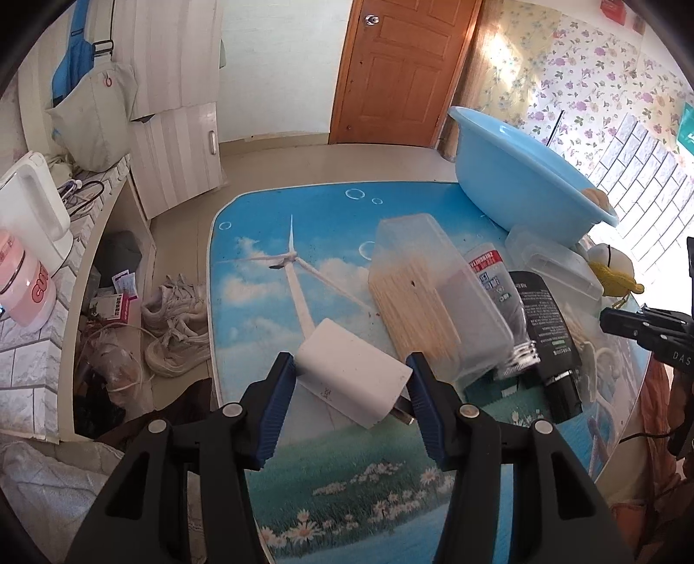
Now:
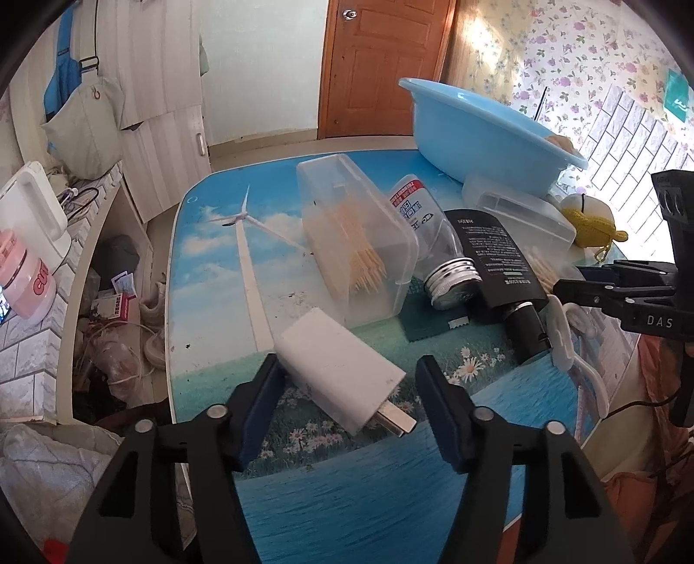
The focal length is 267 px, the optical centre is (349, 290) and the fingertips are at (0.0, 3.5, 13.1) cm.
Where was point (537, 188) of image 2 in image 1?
[570, 239]
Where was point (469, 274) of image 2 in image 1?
[535, 355]
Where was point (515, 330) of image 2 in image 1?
[555, 396]
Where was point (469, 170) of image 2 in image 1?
[514, 220]
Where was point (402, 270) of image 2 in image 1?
[484, 350]
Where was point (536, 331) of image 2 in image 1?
[573, 399]
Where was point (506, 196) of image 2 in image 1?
[553, 259]
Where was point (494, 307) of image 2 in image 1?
[545, 379]
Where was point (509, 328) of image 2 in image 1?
[549, 391]
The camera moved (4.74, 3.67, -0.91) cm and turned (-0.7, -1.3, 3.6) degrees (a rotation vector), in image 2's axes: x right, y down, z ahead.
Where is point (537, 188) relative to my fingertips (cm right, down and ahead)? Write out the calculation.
Same point in image 1: (570, 239)
Lens distortion: too large to triangulate
Depth ~ 22.3 cm
Right of the camera ~ 20.6 cm
Down from the camera ~ -11.2 cm
From the fingertips = (right, down, depth) - fingertips = (20.6, -11.2, 22.3) - (0.0, 3.5, 13.1) = (20.6, -14.7, 9.2) cm
Between the fingers? no
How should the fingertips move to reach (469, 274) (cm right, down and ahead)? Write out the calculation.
Same point in image 1: (535, 355)
Lens distortion: too large to triangulate
Depth ~ 12.7 cm
Right of the camera ~ 6.2 cm
Down from the camera ~ -0.8 cm
From the fingertips = (right, down, depth) - fingertips = (6.2, -0.8, 12.7) - (0.0, 3.5, 13.1) = (6.2, -4.3, -0.4) cm
Between the fingers? no
